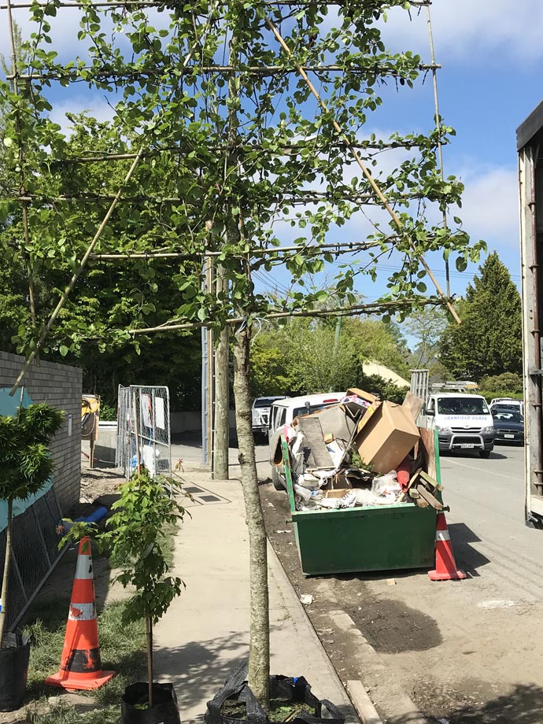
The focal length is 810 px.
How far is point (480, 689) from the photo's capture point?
5.84 metres

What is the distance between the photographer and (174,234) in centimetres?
399

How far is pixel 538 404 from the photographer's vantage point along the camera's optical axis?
6.61 m

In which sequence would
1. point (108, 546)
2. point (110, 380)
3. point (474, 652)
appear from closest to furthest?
point (108, 546) < point (474, 652) < point (110, 380)

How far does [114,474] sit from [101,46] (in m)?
15.9

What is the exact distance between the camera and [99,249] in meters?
4.00

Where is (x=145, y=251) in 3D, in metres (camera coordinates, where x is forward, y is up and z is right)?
(4.01, 0.55, -0.63)

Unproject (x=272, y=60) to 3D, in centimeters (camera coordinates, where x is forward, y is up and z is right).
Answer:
(404, 148, 0)

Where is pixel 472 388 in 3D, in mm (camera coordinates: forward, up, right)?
(42862, -1405, 10412)

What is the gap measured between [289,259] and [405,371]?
67493 mm

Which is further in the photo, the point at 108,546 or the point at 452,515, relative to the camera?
the point at 452,515

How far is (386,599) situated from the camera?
27.4ft

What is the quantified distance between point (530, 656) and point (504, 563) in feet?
11.2

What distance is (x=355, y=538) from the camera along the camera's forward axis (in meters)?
8.94

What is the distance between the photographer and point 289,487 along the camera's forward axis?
940 cm

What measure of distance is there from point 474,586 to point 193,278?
635 cm

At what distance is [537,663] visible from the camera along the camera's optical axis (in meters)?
6.32

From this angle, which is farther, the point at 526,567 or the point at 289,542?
the point at 289,542

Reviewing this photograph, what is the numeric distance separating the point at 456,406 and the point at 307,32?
2126cm

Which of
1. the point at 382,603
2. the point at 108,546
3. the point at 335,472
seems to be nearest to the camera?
the point at 108,546

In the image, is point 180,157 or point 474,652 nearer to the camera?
point 180,157

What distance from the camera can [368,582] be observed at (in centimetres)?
901

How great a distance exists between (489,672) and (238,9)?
499 centimetres
